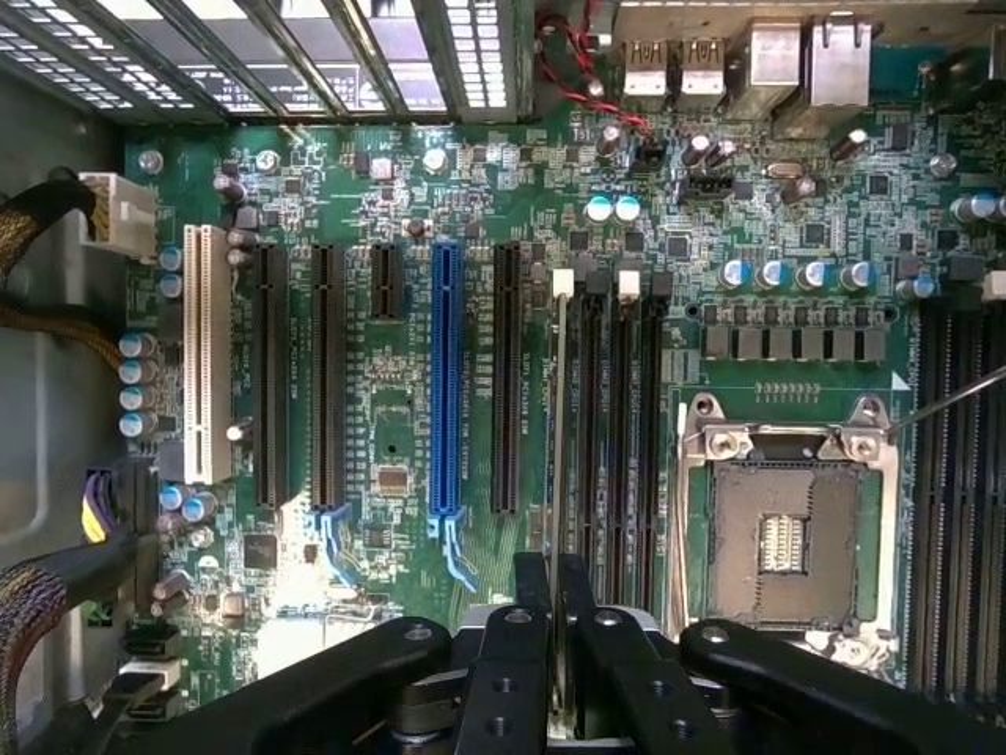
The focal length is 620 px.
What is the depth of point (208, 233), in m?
0.200
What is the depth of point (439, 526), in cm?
20.3
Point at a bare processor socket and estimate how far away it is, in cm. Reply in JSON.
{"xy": [782, 527], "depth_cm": 21.0}
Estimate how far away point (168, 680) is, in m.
0.216
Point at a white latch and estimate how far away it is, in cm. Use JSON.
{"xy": [563, 285], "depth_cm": 19.3}
